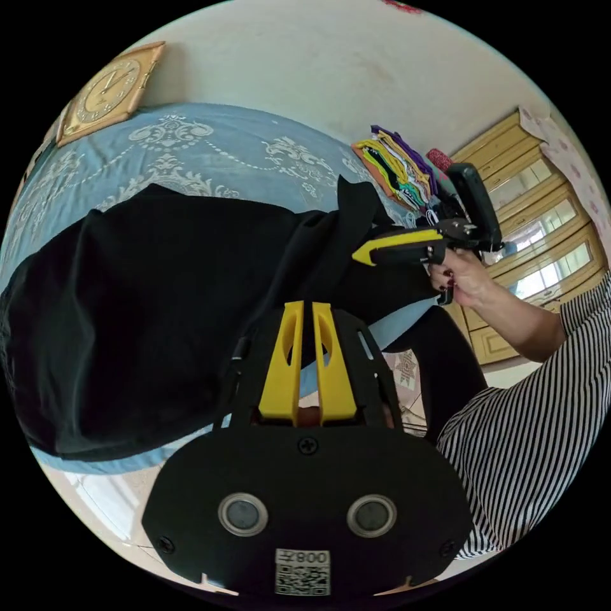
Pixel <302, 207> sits 52.0 centimetres from the camera.
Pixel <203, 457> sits 4.1 centimetres from the camera.
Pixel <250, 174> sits 45.0 centimetres from the camera.
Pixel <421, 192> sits 89.7 centimetres from the camera.
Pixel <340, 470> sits 4.1 centimetres from the camera.
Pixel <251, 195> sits 43.2 centimetres from the camera.
